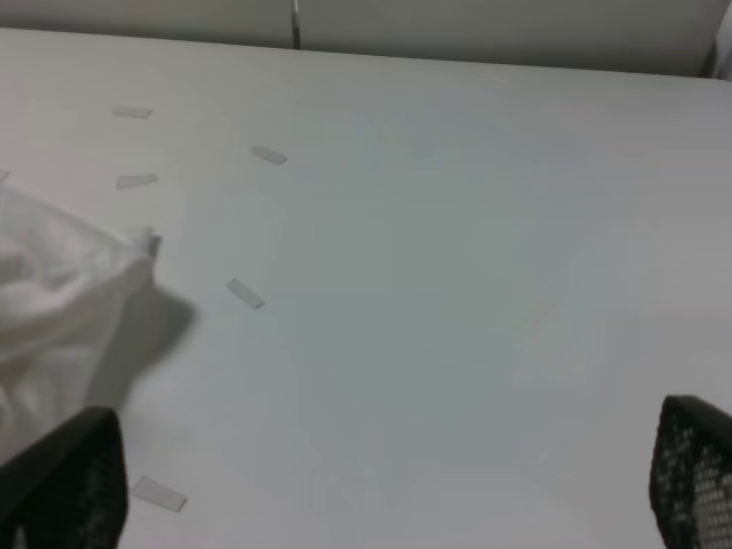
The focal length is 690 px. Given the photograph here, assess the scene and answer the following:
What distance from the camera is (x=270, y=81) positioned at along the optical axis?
586 millimetres

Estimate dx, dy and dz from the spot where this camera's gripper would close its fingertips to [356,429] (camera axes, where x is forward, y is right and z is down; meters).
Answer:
(0.221, -0.008, 0.044)

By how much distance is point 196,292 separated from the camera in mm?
399

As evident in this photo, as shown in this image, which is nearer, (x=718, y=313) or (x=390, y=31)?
(x=718, y=313)

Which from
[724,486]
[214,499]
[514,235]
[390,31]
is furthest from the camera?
[390,31]

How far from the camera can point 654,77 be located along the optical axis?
2.065 feet

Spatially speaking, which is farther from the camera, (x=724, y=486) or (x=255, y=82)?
(x=255, y=82)

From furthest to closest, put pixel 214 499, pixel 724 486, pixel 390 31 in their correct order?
pixel 390 31
pixel 214 499
pixel 724 486

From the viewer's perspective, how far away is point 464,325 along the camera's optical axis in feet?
1.308

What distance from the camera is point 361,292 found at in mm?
411

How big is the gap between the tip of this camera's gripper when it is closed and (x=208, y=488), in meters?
0.221

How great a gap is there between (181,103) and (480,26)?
11.11 inches

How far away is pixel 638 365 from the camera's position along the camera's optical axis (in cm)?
38.5

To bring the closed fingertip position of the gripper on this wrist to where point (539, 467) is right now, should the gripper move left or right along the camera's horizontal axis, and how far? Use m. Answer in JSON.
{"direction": "right", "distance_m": 0.080}

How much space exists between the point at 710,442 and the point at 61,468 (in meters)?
0.093

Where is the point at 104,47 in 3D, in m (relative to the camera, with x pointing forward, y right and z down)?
(0.614, -0.228, -0.203)

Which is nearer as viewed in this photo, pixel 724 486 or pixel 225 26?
pixel 724 486

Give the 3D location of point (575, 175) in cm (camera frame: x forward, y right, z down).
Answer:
(51.6, 15.8, -7.6)

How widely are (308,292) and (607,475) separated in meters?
0.188

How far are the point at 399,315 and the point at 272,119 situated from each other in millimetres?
225

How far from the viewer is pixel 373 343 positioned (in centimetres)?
38.2

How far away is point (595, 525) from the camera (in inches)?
12.36

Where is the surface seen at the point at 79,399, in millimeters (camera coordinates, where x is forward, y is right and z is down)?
(342, -140, 60)

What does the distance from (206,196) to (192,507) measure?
8.80 inches

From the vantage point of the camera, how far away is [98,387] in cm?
34.9

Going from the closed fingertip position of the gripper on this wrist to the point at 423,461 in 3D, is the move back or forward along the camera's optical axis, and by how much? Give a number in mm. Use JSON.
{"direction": "forward", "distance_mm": 212}
